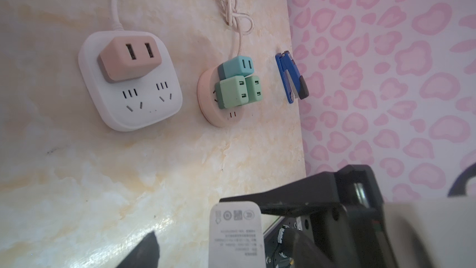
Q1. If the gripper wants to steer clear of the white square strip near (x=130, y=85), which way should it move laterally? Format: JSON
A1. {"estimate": "right"}

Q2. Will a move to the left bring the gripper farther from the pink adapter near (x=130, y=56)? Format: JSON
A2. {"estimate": false}

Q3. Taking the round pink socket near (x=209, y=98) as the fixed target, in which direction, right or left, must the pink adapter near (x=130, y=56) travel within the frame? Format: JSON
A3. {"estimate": "right"}

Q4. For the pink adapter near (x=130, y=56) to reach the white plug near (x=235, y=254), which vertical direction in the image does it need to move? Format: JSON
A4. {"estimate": "down"}

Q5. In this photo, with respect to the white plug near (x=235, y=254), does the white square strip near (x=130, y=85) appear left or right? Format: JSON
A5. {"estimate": "left"}

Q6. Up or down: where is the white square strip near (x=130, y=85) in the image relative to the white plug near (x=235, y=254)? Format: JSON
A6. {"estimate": "up"}

